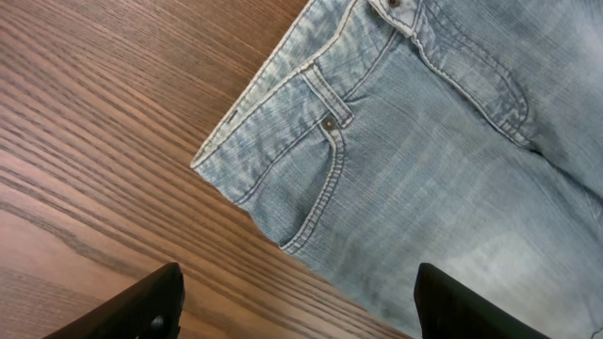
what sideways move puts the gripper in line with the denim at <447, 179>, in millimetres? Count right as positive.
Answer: 121
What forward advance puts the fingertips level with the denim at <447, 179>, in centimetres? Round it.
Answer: 15
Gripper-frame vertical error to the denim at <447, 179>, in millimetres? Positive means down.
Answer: 46
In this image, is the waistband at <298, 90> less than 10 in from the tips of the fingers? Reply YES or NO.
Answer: YES
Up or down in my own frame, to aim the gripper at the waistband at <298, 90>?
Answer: up
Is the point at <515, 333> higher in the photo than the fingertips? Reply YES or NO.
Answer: NO
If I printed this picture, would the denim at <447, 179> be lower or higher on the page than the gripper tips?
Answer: higher
